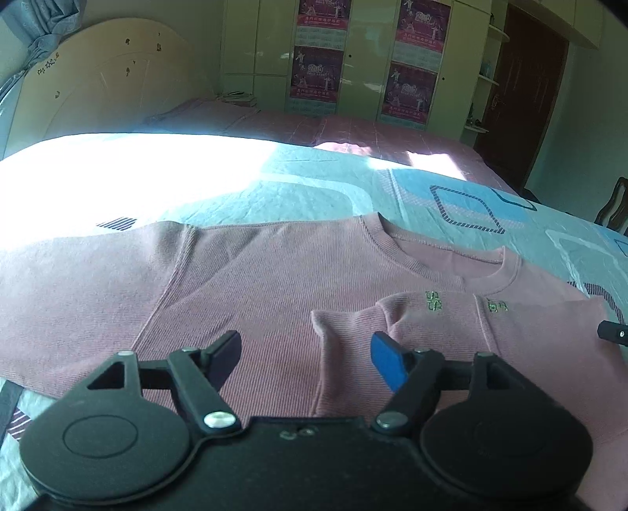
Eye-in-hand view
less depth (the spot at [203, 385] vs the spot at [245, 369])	The spot at [203, 385].
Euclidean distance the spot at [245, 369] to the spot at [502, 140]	3.402 m.
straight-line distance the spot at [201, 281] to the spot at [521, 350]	0.283 m.
